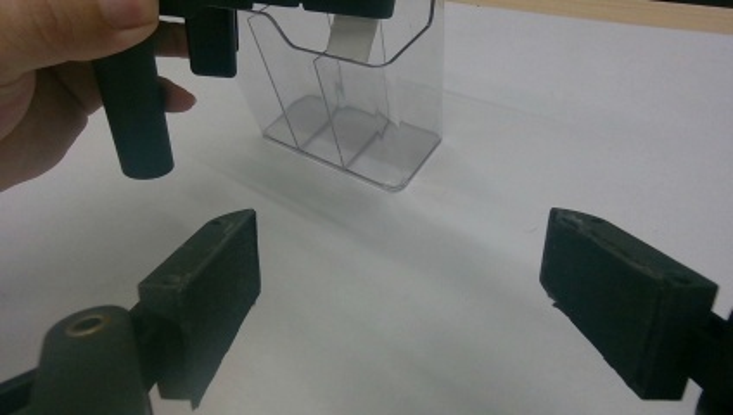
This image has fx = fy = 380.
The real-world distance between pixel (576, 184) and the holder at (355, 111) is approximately 13.4 centimetres.
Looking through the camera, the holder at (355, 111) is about 19.8 centimetres away.
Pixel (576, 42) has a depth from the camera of 30.3 centimetres.
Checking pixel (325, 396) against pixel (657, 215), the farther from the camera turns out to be pixel (657, 215).
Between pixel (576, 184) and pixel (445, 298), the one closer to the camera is pixel (445, 298).
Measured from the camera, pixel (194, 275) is 6.8 centimetres away.
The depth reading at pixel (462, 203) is 22.0 centimetres.
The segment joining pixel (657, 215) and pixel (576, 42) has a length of 17.6 centimetres.
